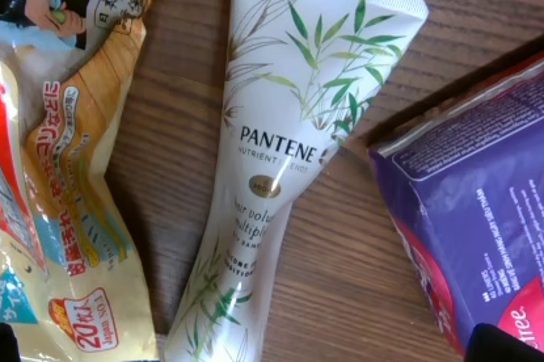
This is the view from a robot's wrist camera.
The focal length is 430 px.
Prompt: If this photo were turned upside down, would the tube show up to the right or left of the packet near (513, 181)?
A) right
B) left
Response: A

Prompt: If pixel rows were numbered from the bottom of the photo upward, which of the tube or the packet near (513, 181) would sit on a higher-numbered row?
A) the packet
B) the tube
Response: B

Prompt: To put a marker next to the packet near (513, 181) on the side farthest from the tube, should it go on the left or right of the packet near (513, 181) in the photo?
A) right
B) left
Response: A

